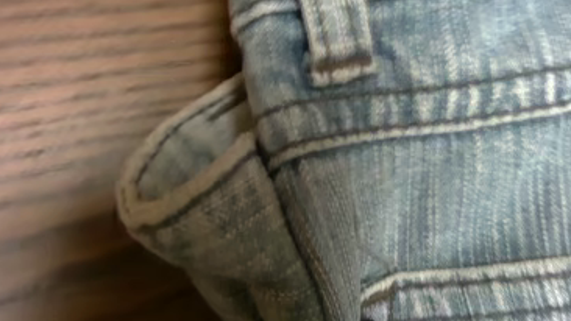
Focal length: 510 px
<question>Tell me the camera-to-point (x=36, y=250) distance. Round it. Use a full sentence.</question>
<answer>From where the picture was taken, point (x=36, y=250) is about 11 cm away.</answer>
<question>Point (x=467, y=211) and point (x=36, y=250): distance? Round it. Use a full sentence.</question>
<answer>The segment joining point (x=467, y=211) and point (x=36, y=250) has a length of 9 cm.</answer>
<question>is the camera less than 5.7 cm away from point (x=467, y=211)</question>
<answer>no</answer>
